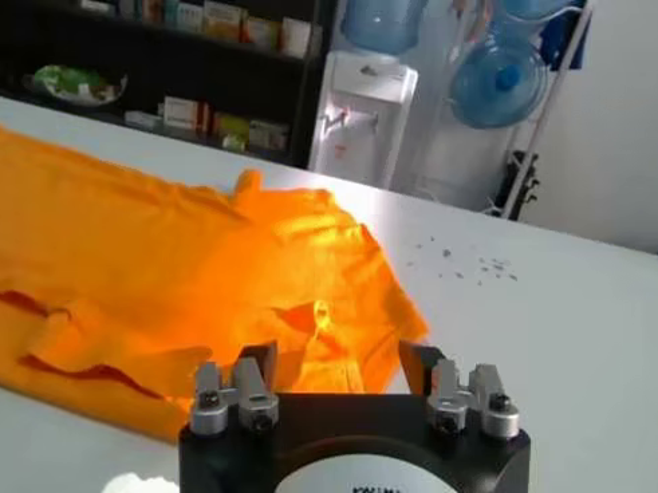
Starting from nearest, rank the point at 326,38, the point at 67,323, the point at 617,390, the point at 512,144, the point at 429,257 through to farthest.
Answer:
the point at 67,323
the point at 617,390
the point at 429,257
the point at 326,38
the point at 512,144

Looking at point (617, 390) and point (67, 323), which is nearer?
point (67, 323)

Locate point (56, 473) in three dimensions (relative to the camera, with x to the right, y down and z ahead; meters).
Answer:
(-0.123, 0.102, 0.193)

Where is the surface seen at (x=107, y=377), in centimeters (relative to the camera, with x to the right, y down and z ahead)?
(-12.6, 7.4, 24.6)

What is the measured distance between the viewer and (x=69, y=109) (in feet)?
5.617

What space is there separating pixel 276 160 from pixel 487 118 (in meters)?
0.772

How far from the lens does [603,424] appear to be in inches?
11.42

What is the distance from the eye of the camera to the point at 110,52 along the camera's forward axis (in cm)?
184.4

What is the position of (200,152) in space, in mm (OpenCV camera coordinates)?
(-178, -131, 603)

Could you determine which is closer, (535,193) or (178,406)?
(178,406)

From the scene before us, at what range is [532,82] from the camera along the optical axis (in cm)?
129.8

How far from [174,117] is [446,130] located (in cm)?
112.0

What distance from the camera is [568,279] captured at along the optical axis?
47.3cm

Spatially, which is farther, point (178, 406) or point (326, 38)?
point (326, 38)

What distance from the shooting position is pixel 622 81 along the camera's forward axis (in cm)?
165.7

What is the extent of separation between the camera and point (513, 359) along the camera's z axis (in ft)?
1.088

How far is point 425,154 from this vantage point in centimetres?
183.1

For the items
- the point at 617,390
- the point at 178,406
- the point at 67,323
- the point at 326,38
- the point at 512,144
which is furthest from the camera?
the point at 512,144

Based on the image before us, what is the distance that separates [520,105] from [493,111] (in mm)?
76

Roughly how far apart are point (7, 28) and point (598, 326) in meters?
2.425

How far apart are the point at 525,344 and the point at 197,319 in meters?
0.254

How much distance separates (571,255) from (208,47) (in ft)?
5.525

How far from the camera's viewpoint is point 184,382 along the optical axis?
0.251m
